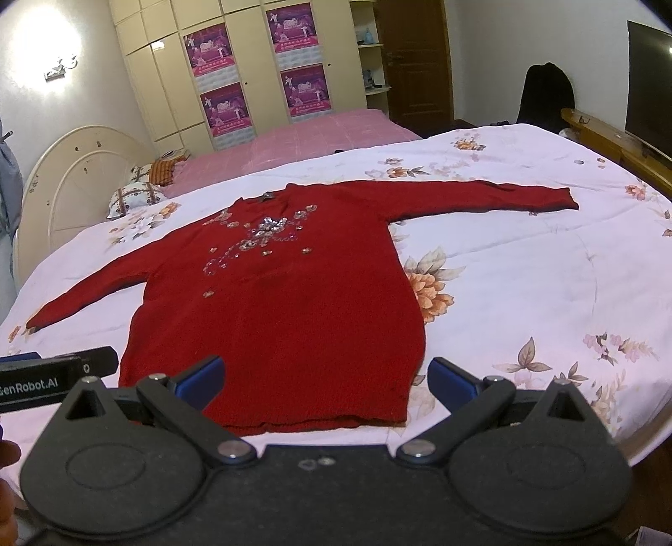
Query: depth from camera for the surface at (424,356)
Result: The camera is 0.310 metres from the surface at (424,356).
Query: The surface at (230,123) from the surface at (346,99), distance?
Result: About 1.082 metres apart.
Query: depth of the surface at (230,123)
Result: The camera is 2.483 metres from the surface at (230,123).
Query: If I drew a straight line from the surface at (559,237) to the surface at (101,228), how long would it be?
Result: Straight line: 1.176 metres.
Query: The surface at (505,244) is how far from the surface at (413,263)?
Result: Roughly 0.154 metres in a straight line.
